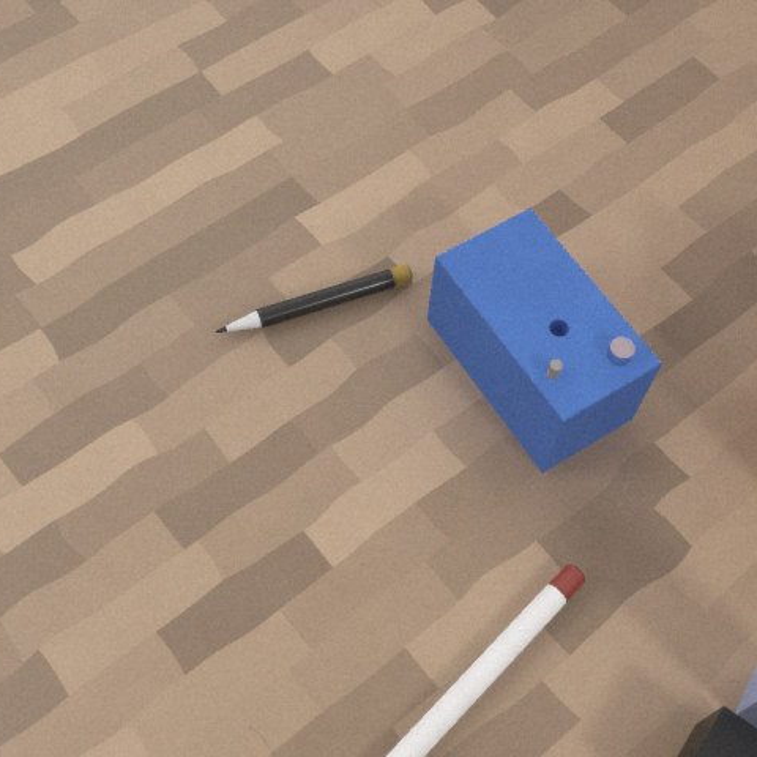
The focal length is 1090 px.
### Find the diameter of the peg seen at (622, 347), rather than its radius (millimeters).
around 9 millimetres

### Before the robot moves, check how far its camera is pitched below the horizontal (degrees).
around 62 deg

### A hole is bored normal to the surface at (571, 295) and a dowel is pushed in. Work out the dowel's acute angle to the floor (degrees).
around 90 deg

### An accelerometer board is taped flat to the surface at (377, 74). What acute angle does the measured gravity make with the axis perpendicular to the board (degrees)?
around 0 deg

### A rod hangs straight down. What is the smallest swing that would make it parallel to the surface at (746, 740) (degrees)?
around 90 deg

